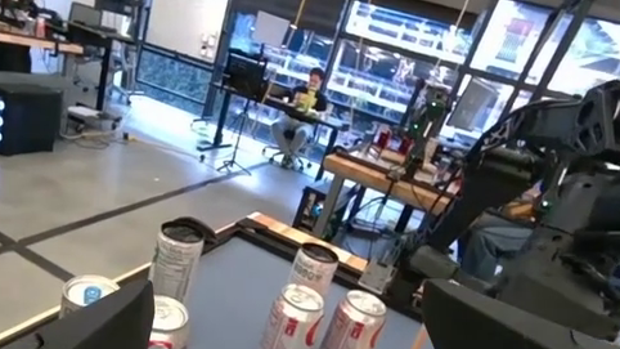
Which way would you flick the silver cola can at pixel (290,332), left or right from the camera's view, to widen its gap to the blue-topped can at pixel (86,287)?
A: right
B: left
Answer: A: right
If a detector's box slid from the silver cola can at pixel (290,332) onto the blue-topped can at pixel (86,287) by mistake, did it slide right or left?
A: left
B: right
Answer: A: left
